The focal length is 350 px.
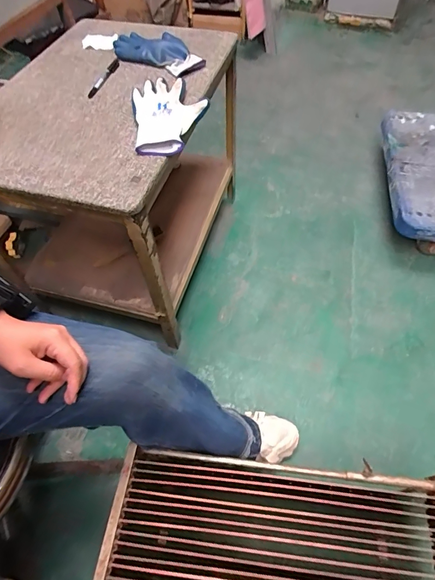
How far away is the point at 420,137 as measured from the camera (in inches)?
47.20

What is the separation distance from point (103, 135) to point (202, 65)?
29.7 centimetres

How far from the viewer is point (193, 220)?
3.207ft

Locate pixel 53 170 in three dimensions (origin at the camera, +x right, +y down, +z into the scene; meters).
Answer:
(-0.270, -0.196, 0.581)

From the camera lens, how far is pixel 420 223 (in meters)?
0.982

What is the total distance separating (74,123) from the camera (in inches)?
25.55

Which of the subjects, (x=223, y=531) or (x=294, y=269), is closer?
(x=223, y=531)

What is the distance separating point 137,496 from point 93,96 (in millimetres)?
731

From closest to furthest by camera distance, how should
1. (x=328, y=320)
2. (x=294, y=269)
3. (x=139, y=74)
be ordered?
(x=139, y=74) → (x=328, y=320) → (x=294, y=269)

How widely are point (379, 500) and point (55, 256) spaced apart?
2.889ft

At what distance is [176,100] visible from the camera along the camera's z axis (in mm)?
646

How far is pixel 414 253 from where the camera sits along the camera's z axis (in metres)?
1.113

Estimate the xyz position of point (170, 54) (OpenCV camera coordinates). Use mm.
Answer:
(-101, -510, 766)

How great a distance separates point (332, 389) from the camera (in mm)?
892

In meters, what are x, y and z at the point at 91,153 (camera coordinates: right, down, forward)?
(-0.214, -0.231, 0.601)

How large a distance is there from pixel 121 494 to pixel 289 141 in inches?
55.82

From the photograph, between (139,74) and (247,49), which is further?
(247,49)

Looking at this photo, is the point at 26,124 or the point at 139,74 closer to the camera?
the point at 26,124

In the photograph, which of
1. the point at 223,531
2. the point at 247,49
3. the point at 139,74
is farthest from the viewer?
the point at 247,49

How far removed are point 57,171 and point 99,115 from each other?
16.6cm

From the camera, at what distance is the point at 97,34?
0.829 metres

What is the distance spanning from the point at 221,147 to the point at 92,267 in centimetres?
90.4

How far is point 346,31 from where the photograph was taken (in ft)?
6.381
